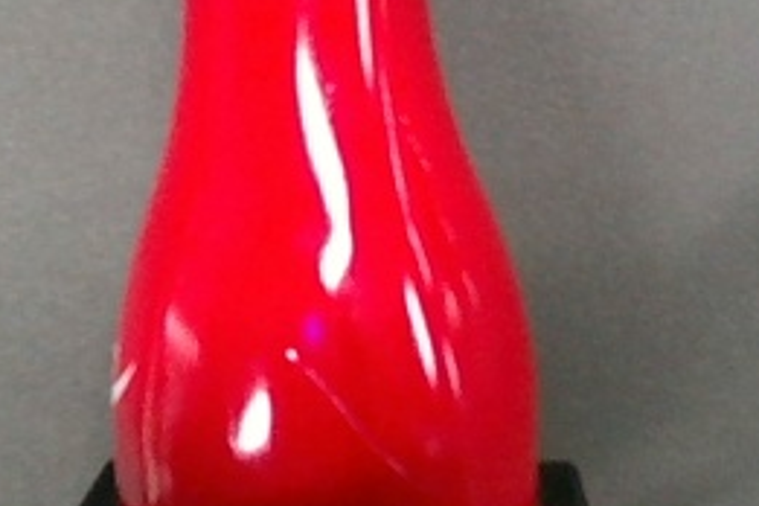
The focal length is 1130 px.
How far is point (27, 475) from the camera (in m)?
0.166
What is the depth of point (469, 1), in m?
0.156
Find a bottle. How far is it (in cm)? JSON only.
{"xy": [321, 376], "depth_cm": 10.9}
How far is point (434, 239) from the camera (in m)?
0.115
